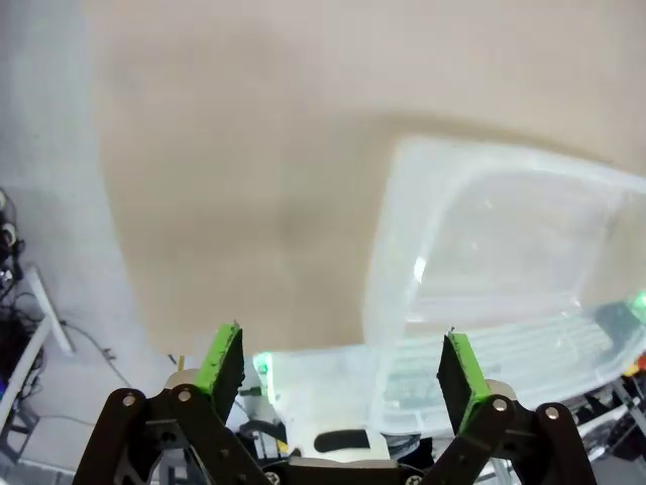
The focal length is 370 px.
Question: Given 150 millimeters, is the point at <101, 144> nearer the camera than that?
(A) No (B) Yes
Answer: A

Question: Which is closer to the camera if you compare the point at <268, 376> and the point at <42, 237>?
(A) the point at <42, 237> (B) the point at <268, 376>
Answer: B

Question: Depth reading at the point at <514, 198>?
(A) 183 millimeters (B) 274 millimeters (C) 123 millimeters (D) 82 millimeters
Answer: B

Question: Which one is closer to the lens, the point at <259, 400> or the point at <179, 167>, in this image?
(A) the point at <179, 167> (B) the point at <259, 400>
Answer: A

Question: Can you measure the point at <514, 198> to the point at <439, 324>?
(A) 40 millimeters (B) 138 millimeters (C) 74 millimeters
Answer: B

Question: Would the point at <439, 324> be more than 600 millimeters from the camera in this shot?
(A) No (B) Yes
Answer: A

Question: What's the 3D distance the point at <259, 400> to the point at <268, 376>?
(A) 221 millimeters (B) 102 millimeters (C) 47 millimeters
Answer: C

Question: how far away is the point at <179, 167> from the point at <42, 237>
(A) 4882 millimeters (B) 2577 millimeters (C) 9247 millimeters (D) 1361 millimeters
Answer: D

